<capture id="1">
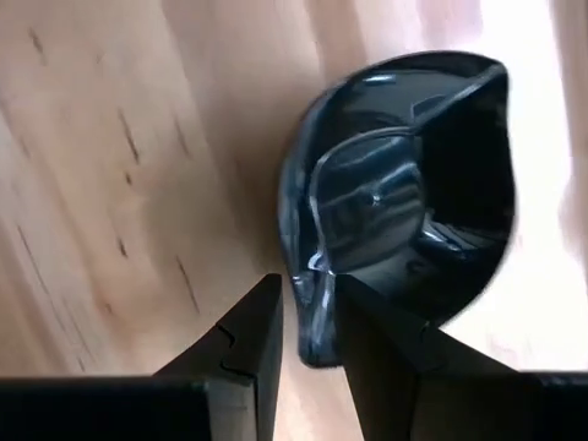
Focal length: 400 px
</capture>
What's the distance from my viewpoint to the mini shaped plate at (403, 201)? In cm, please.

13.4 centimeters

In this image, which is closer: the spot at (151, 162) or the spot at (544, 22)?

The spot at (151, 162)

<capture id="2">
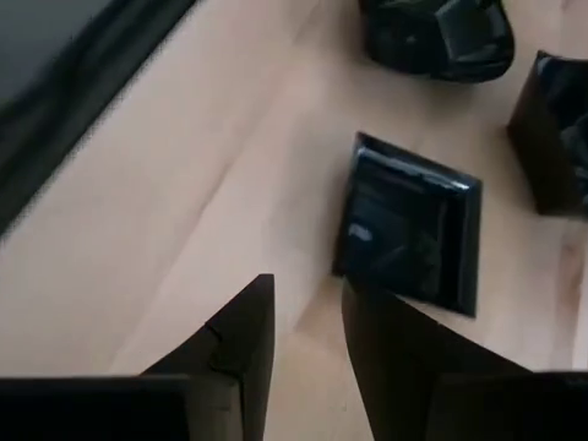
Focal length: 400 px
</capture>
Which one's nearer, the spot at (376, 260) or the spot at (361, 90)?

The spot at (376, 260)

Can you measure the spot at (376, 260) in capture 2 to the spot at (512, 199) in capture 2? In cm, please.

8.8 centimeters

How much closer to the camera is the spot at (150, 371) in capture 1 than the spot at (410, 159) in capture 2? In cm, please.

6.5 centimeters

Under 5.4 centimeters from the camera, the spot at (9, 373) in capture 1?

Nope

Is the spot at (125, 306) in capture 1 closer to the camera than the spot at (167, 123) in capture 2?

Yep

